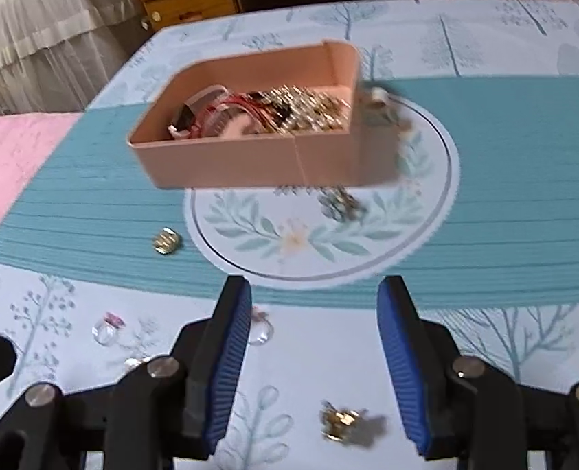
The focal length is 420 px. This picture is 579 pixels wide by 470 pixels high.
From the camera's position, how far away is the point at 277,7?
45.14 inches

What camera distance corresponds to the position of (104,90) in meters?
0.490

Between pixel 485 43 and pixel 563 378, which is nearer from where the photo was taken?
pixel 563 378

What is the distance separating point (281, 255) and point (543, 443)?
207 mm

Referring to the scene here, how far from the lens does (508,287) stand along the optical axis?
0.209 m

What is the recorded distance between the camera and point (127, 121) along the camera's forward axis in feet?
1.379

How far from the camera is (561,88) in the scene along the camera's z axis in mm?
296

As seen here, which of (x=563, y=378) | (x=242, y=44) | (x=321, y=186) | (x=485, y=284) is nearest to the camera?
(x=563, y=378)

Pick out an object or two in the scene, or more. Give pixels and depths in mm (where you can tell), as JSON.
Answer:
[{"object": "round leaf motif", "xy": [319, 227], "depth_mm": 269}, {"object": "pink box", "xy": [257, 158], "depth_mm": 282}, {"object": "dark brooch", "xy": [343, 203], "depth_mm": 267}, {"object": "pink stone", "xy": [108, 328], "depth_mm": 257}, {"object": "gold ring", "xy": [166, 241]}]

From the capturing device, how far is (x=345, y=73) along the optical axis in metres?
0.346

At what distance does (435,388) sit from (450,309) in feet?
0.489

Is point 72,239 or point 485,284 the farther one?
point 72,239

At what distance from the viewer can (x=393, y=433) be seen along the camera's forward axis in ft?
0.593

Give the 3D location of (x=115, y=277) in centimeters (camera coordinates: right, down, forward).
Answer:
(-12.5, 3.3, 28.3)

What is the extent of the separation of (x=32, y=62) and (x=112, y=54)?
407mm

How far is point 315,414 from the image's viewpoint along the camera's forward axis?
0.196 meters

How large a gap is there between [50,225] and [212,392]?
33.3 cm

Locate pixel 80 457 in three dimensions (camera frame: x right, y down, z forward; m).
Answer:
(-0.043, 0.048, 0.071)
